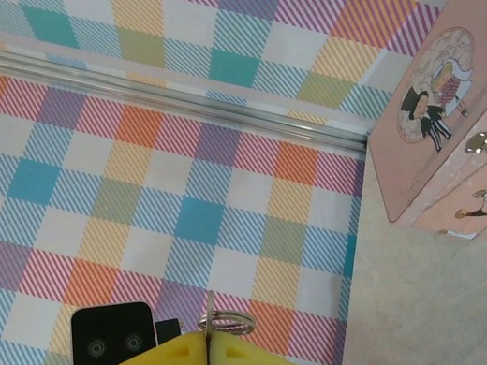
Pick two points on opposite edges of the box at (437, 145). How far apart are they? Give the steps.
True size ≈ 23.0 cm
Opposite edges: (437, 21), (437, 231)
Size in pixels = 231 - 21 = 210 px
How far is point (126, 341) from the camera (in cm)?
18.6
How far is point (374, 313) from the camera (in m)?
0.558
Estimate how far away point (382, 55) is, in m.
0.574
